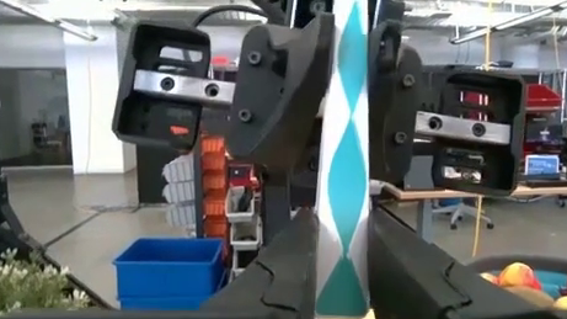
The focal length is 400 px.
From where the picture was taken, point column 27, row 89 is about 17 ft away.
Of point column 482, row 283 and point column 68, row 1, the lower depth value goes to point column 482, row 283.
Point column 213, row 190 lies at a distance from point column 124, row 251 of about 2 ft.
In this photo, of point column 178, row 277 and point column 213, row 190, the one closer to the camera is point column 178, row 277.
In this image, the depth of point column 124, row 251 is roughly 8 ft.
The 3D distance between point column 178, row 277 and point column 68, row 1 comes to 14 ft.
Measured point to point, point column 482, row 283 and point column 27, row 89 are 20 ft apart.
